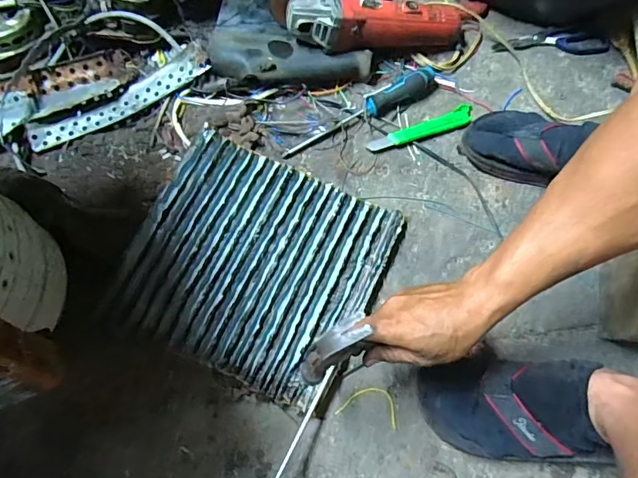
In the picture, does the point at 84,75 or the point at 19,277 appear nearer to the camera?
the point at 19,277

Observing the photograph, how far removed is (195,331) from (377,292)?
23.6cm

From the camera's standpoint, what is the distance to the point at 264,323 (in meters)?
0.559

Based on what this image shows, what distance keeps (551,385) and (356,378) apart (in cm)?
21.8

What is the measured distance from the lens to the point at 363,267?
1.930 feet

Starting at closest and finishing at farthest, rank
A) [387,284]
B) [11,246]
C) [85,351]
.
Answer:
[11,246], [85,351], [387,284]

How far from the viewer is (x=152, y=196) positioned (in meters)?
0.644

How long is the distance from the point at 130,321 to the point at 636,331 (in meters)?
0.579

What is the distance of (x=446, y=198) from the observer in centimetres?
64.6

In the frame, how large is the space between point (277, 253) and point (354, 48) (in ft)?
1.084

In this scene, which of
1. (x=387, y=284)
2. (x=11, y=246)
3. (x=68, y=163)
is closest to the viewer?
(x=11, y=246)

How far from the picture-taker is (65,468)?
527mm

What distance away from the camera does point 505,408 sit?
19.71 inches

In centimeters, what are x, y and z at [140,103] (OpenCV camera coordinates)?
(-26.3, -19.9, 67.2)

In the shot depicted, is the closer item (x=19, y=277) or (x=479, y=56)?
(x=19, y=277)

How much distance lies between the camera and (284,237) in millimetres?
597

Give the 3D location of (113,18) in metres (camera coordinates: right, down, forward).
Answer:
(-0.304, -0.327, 0.675)

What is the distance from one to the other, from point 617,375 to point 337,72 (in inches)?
20.70

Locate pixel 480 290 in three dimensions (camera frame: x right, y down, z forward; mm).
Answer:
(145, 46, 408)

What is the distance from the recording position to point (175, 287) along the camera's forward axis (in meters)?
0.566

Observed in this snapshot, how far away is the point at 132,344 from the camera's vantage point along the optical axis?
0.546 m

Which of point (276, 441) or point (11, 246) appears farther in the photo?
point (276, 441)

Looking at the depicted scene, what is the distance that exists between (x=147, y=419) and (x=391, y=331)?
12.60 inches
